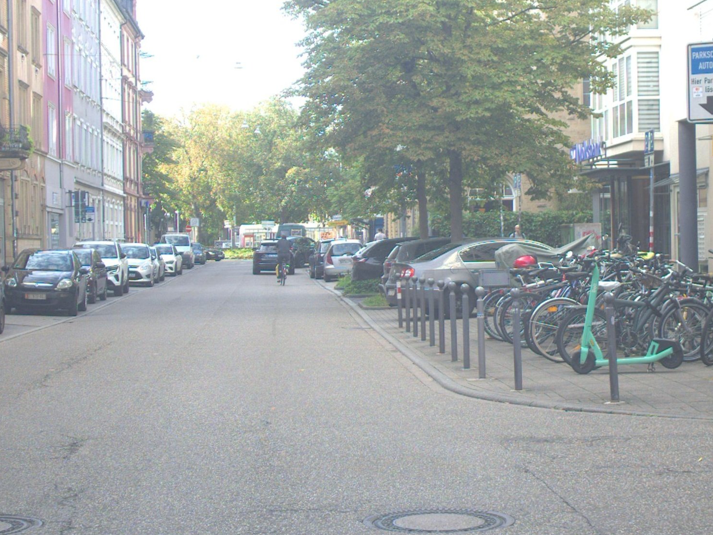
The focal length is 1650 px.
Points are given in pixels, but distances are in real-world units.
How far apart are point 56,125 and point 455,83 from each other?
1373 inches

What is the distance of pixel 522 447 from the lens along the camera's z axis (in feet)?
38.2

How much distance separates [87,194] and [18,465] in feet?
206

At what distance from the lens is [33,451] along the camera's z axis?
11964 mm

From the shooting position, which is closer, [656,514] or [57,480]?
[656,514]

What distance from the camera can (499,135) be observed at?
3438cm

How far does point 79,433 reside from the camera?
1302 cm

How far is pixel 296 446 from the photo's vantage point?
11.8 metres

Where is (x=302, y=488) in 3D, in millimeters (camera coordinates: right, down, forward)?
(-320, 1313, 9885)

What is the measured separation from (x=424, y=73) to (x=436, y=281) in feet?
24.1

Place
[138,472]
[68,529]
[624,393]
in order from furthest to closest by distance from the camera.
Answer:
[624,393]
[138,472]
[68,529]

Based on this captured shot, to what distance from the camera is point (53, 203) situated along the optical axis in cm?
6542

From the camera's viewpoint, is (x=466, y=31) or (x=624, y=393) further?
(x=466, y=31)

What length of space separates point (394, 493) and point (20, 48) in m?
50.1

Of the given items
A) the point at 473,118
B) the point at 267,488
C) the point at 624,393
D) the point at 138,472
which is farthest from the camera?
the point at 473,118

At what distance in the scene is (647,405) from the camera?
558 inches

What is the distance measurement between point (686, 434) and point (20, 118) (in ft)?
158

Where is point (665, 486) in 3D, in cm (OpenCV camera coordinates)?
(179, 126, 961)

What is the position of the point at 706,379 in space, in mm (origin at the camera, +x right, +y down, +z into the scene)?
(3339, 1057, 15796)

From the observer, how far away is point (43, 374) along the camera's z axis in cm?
1890

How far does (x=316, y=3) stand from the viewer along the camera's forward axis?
123 ft

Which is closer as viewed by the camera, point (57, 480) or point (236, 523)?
point (236, 523)

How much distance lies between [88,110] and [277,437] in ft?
221
